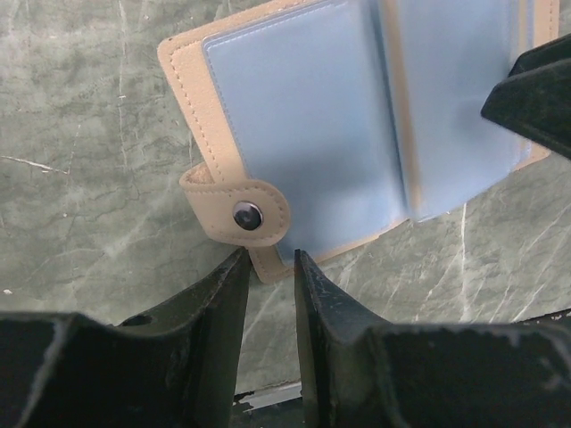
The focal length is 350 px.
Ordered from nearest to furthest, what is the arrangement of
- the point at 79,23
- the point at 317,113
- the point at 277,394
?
1. the point at 79,23
2. the point at 317,113
3. the point at 277,394

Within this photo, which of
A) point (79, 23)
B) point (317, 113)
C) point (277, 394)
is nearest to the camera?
point (79, 23)

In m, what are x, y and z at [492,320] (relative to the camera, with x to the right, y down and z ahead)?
(0.133, 0.067, 0.222)

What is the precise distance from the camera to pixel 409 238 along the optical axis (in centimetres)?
17.6

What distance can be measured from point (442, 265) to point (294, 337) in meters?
0.089

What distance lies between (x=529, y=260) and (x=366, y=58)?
0.549ft

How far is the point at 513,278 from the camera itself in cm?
21.2

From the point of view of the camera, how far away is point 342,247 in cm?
15.9

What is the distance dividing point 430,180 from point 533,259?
115 mm

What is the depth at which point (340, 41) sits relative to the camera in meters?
0.124

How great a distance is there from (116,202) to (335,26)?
0.102 metres

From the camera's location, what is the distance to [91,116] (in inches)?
4.57

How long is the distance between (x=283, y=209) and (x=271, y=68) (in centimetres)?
5.0

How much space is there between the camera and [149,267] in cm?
14.2

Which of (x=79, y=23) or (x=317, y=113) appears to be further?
(x=317, y=113)

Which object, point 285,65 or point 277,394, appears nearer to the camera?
point 285,65

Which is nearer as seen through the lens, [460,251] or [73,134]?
[73,134]

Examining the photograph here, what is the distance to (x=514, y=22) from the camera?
0.142 m

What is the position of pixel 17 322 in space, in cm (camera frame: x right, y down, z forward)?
(-2.4, 0.9, 3.0)

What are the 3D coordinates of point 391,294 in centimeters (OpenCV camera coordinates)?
(5.7, 4.2, 18.7)

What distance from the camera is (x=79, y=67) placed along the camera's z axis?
0.110m

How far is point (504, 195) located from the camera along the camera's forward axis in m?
0.184
